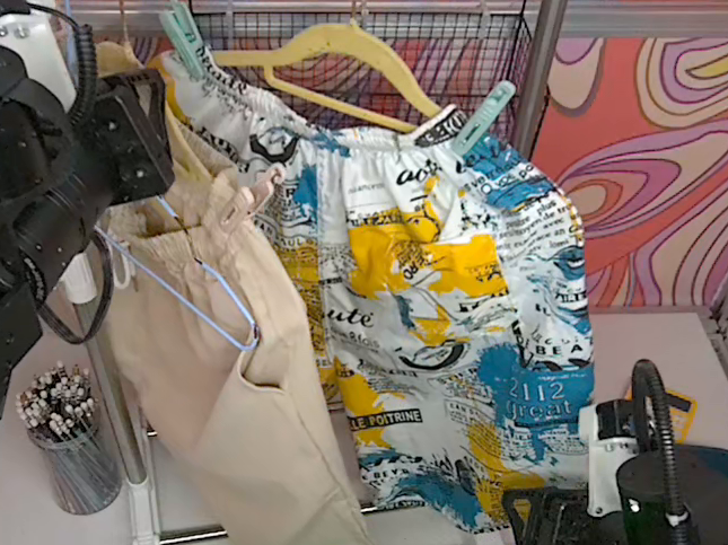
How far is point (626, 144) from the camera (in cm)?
105.4
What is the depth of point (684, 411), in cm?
109.8
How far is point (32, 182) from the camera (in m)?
0.397
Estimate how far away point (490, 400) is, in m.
0.796
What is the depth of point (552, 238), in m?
0.632
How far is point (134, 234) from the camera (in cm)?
65.3
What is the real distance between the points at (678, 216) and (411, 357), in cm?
58.2
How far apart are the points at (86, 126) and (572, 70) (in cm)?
71.1
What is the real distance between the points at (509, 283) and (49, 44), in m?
0.393
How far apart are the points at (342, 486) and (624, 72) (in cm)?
64.0
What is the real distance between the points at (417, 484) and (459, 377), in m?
0.183
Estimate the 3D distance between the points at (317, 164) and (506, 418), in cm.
28.9
